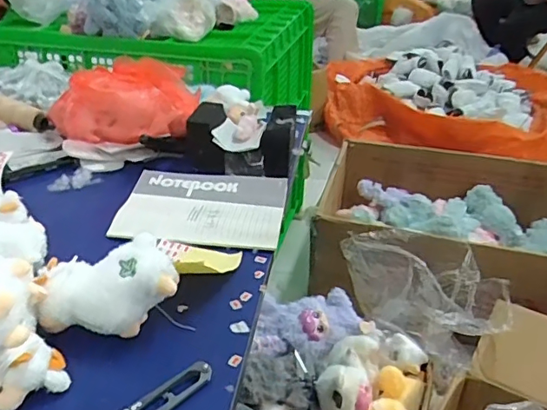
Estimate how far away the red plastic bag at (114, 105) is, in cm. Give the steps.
Edges: (52, 104), (199, 103)
True size ≈ 23.1 cm
Size in the image = √((199 - 52)² + (104 - 103)²) = 147 px
Focal length ≈ 520 px
Depth = focal length · true size / size in the image = 520 · 23.1 / 147 = 81.7 cm
